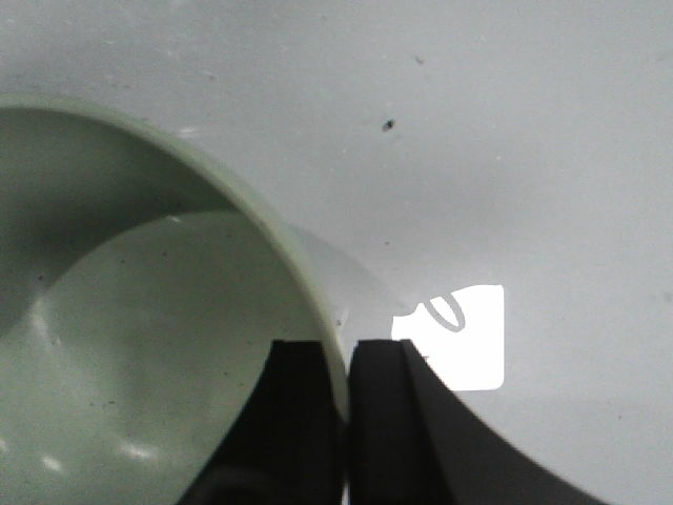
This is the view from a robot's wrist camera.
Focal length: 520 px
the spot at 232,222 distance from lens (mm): 156
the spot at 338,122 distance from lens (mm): 179
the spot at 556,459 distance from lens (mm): 196
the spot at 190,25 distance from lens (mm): 174
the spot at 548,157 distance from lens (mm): 179
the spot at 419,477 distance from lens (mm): 76
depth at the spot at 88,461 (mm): 150
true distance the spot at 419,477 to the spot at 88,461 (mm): 115
